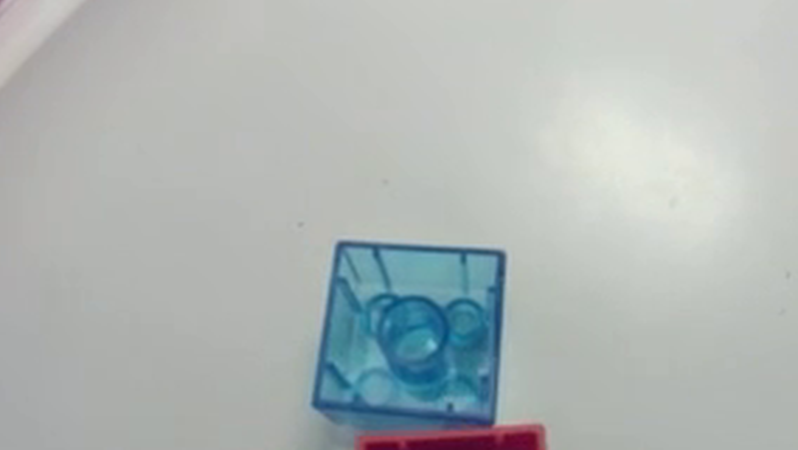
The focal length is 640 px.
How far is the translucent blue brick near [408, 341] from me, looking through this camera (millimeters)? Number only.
115
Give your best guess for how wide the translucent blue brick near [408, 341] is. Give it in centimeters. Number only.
3.1
